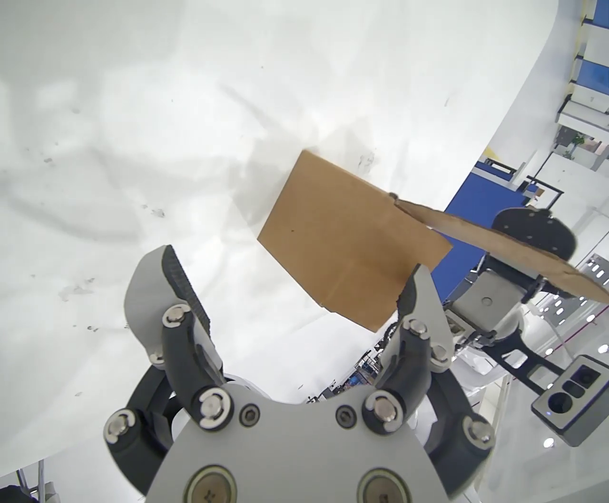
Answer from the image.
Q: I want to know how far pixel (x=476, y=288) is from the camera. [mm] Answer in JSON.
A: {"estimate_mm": 211}
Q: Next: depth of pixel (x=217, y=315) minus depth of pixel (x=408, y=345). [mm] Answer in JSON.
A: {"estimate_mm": 142}
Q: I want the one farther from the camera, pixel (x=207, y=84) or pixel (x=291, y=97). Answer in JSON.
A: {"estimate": "pixel (x=291, y=97)"}
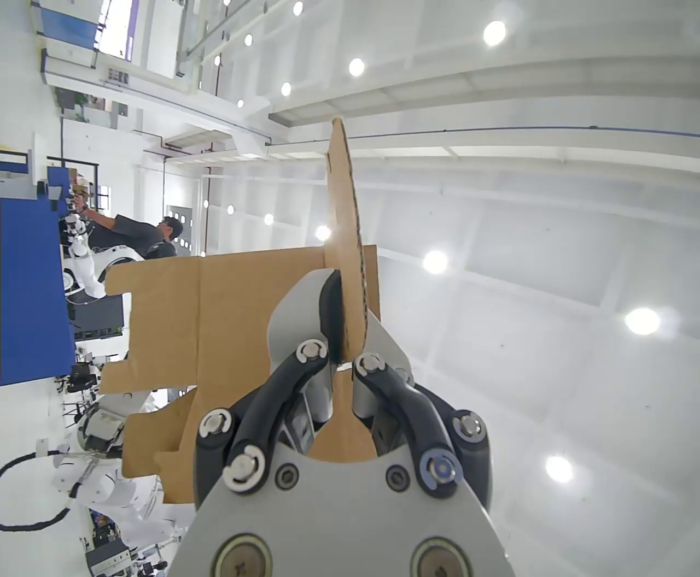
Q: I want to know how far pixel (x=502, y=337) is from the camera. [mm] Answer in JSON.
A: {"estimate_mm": 4410}
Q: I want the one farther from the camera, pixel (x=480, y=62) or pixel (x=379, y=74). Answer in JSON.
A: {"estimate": "pixel (x=379, y=74)"}
